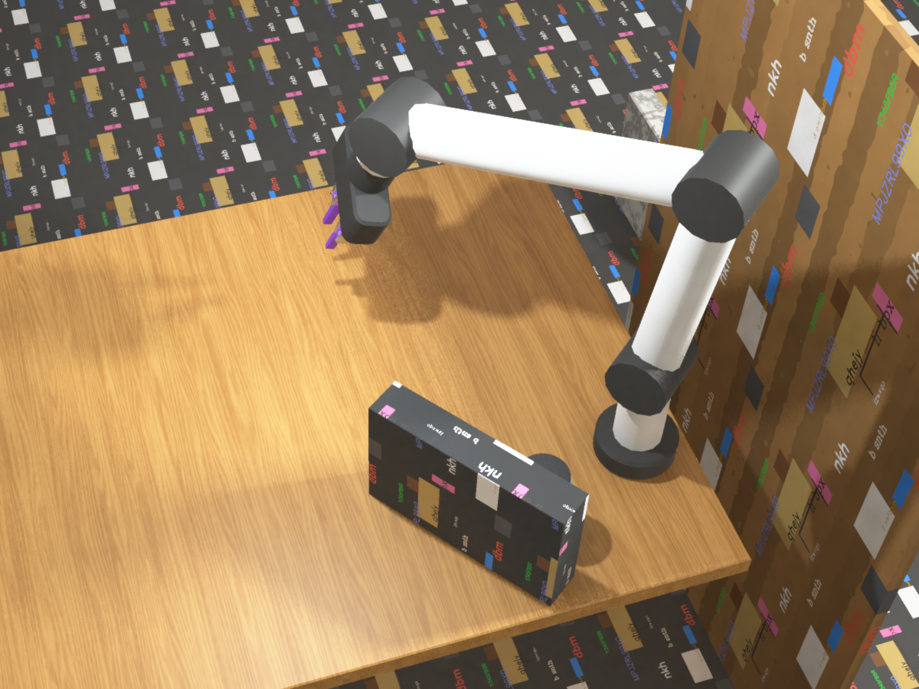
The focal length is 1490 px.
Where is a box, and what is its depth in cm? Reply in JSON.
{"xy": [475, 492], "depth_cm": 176.1}
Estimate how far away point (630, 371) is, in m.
1.818
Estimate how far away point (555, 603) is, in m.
1.828
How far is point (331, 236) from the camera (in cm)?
201.7
